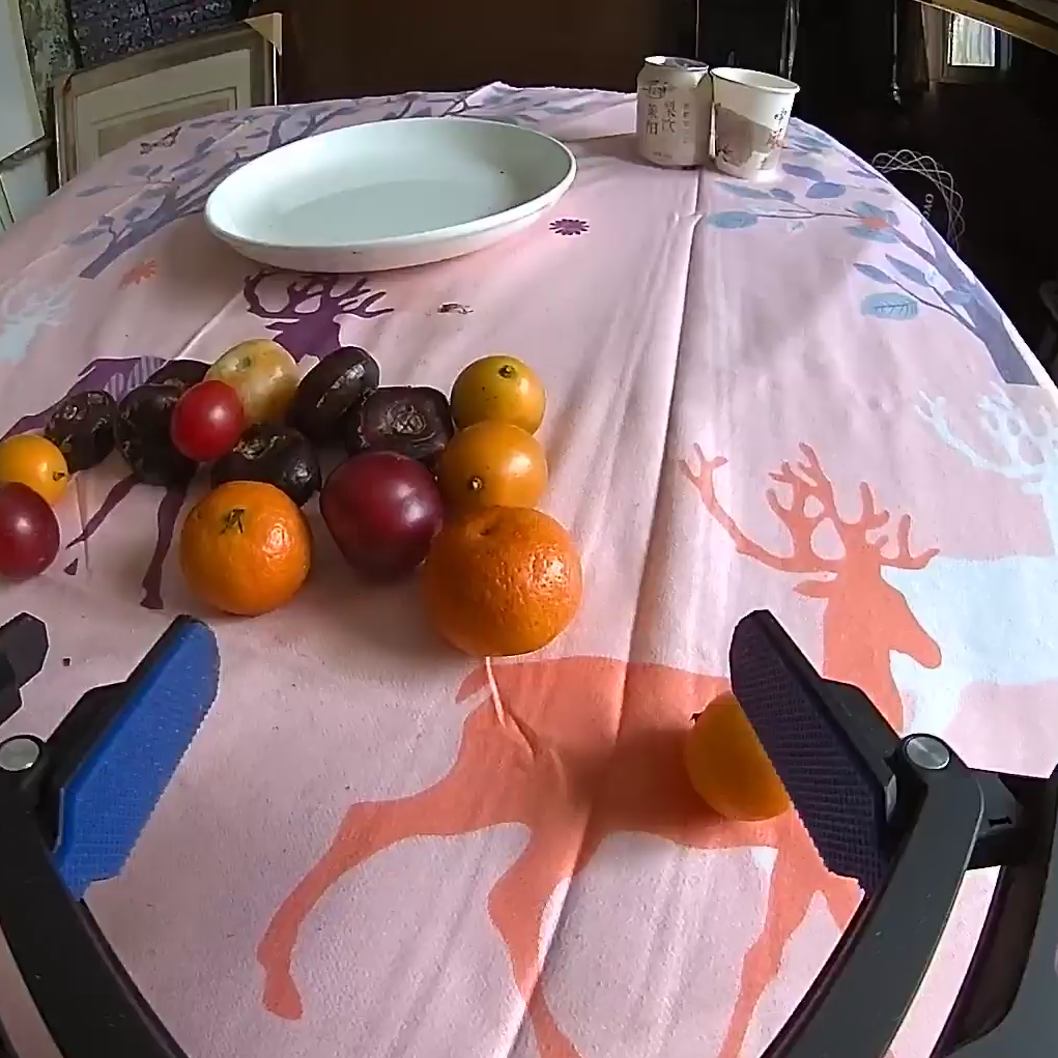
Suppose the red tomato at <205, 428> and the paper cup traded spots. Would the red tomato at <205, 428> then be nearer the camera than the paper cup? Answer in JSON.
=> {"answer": "no"}
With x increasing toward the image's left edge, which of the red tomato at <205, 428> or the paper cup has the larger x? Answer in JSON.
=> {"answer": "the red tomato"}
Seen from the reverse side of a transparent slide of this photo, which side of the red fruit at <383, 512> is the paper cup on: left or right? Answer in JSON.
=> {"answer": "left"}
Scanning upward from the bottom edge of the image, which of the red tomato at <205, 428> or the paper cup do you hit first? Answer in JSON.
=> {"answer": "the red tomato"}
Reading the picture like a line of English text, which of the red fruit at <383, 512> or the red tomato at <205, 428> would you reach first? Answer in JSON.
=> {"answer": "the red tomato"}
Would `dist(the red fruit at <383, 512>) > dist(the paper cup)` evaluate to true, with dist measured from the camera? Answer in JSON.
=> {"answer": "no"}
